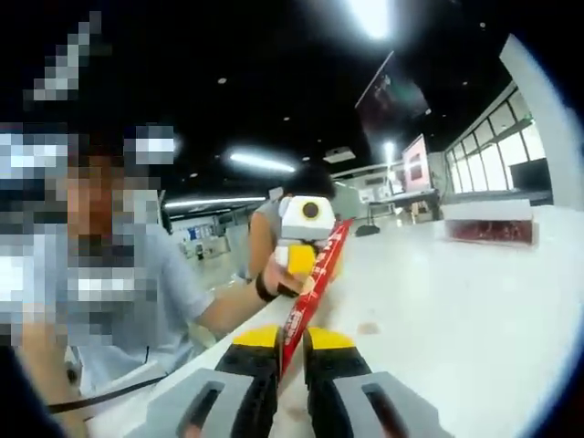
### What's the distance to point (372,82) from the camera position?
About 27.3 inches.

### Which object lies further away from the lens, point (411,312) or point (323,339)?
It would be point (411,312).

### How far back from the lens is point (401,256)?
Somewhere near 13.8 inches.

